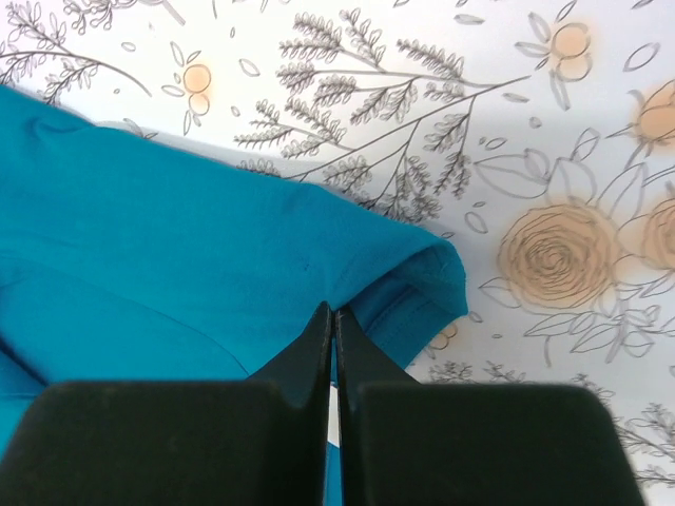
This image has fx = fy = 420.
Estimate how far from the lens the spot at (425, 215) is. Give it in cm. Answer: 15.7 centimetres.
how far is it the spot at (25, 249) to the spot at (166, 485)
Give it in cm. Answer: 23.1 centimetres.
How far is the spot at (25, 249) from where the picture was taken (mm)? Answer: 208 millimetres.
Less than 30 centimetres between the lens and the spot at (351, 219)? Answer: Yes.
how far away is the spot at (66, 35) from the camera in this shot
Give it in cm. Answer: 18.2 centimetres.
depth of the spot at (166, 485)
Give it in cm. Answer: 2.9 centimetres.
